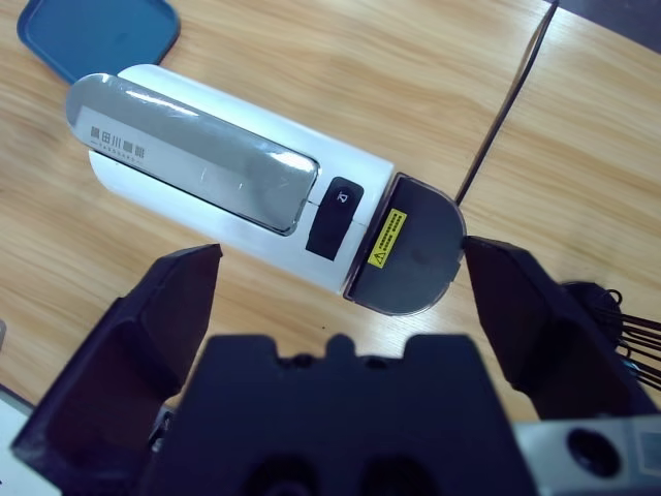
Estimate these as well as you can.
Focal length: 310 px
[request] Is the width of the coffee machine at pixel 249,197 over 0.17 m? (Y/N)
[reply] N
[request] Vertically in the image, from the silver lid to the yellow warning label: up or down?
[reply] down
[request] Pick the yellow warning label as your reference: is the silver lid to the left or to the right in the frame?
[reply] left
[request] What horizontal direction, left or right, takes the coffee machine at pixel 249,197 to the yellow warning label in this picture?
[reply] right
